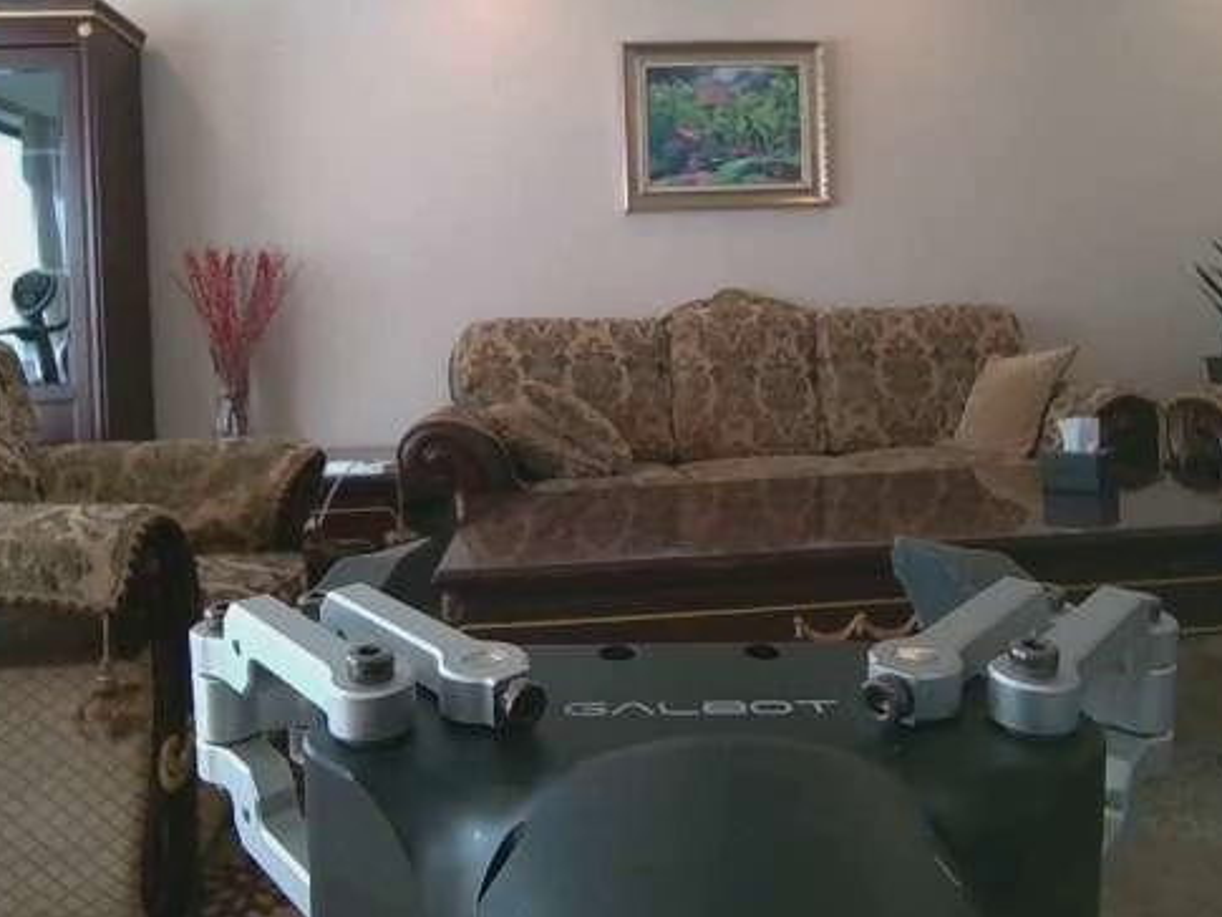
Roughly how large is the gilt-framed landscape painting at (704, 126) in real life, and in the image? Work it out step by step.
Real span ≈ 74.8 cm
Endpoints: (626, 128), (825, 124)
Span in the image = √((825 - 626)² + (128 - 124)²) = 199 px
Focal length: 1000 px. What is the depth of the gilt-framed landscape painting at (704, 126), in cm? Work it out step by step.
Depth = focal length · real span / span in the image = 1000 · 74.8 / 199 = 375.9 cm
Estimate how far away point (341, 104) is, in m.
3.61
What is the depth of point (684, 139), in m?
3.70
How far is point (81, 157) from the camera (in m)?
3.15
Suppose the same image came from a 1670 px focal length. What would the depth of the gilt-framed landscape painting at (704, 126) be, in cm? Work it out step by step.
Depth = focal length · real span / span in the image = 1670 · 74.8 / 199 = 627.7 cm
